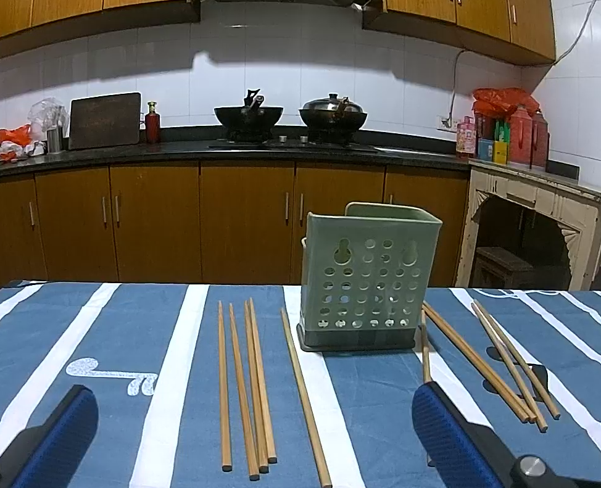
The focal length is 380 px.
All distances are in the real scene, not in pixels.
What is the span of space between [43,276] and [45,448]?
183.8 centimetres

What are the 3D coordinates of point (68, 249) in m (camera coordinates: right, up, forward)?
(-1.039, -0.004, 1.479)

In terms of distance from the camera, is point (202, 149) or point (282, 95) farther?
point (282, 95)

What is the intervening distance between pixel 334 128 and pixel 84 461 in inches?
66.68

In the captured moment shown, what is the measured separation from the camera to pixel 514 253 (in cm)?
151.5

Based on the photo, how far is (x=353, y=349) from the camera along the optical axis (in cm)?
39.6

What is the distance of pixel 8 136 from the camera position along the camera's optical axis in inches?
65.38

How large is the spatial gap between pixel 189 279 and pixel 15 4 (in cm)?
178.2

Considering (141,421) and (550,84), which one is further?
(550,84)

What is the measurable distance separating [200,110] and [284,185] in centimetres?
78.8

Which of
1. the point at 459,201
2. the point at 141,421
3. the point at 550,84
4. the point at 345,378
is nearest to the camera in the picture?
the point at 141,421

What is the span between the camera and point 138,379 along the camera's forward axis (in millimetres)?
311

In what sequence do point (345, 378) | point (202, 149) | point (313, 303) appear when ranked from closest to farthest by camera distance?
point (345, 378) → point (313, 303) → point (202, 149)

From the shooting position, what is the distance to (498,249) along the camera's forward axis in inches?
58.98

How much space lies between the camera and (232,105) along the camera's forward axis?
194.9cm

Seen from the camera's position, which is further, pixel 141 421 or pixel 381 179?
pixel 381 179

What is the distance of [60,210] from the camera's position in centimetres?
142.4

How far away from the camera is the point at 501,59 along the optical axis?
2002mm

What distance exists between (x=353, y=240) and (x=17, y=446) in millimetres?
317

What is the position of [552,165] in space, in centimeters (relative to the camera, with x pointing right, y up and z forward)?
(152.6, 51.0, 188.6)

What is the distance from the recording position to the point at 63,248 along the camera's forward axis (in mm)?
1476

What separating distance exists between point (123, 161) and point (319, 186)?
819mm

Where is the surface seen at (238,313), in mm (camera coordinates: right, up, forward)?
(-76, -85, 456)
